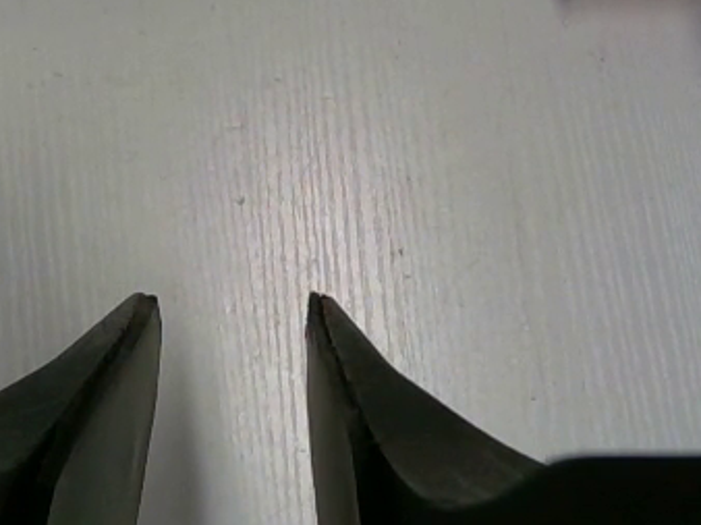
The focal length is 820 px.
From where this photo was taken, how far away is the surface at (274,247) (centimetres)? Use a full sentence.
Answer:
The camera is separated from the surface at (274,247) by 25.7 centimeters.
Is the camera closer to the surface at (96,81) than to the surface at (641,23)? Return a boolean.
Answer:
True
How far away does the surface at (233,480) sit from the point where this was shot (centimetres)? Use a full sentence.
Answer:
Relative to the camera, the surface at (233,480) sits at a depth of 24.5 centimeters.
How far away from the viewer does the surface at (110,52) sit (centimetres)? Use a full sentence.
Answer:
The camera sees the surface at (110,52) at a depth of 25.5 centimeters.
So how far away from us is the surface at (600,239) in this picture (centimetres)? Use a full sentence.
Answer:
The estimated depth of the surface at (600,239) from the camera is 28.0 centimeters.
